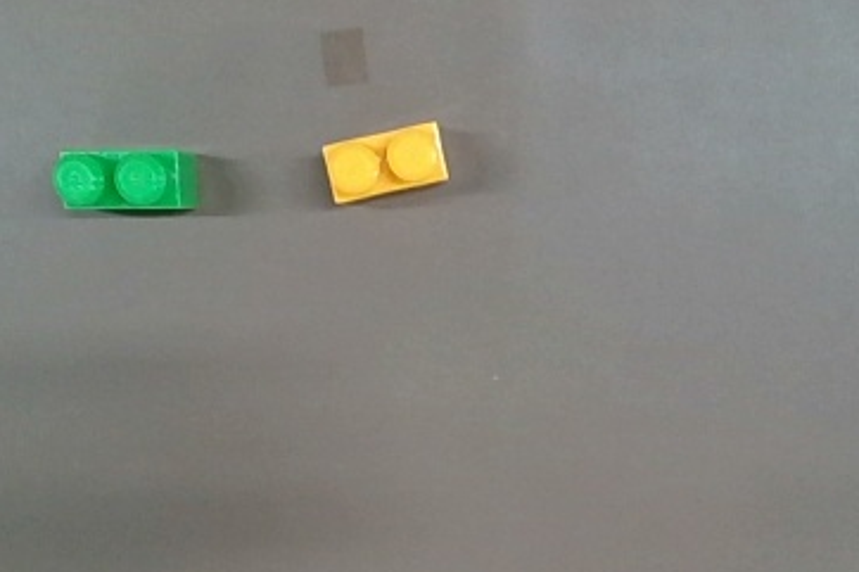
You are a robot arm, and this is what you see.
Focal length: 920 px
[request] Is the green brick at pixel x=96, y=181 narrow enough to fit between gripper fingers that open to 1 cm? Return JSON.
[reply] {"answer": false}
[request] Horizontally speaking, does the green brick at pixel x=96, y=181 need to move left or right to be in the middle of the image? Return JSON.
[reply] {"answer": "right"}
